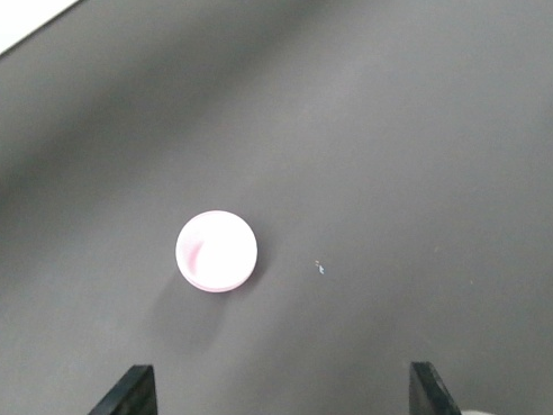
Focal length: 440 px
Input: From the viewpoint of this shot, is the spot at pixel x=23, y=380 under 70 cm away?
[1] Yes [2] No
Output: [1] Yes
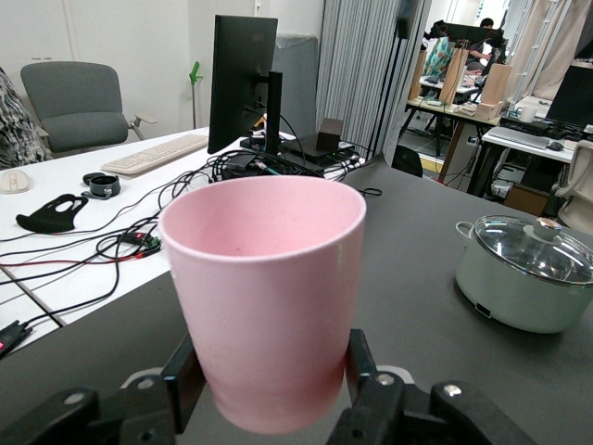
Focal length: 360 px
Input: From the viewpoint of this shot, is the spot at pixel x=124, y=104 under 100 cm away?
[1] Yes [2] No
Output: [2] No
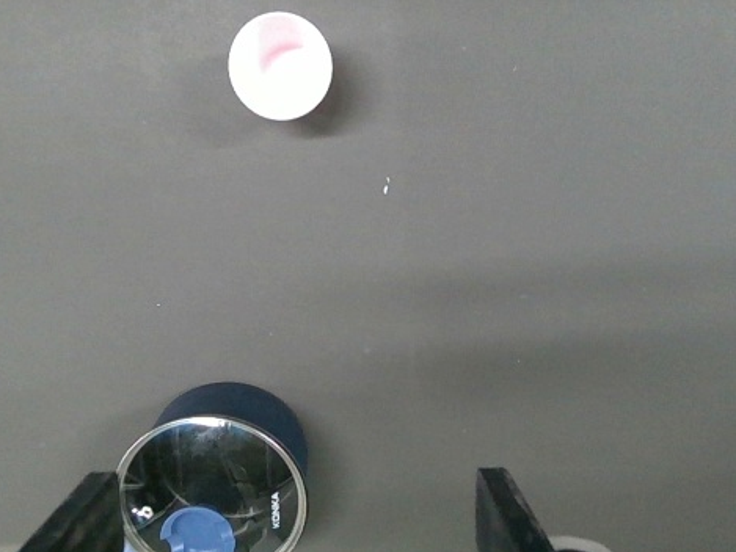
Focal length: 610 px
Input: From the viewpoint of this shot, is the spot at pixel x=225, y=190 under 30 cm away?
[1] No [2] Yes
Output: [1] No
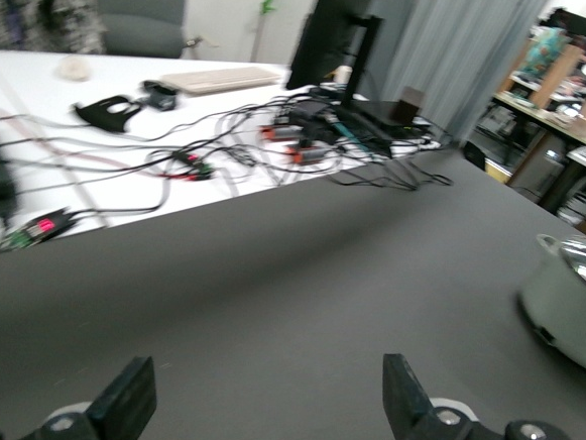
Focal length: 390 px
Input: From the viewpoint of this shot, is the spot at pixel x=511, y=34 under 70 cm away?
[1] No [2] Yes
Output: [1] No
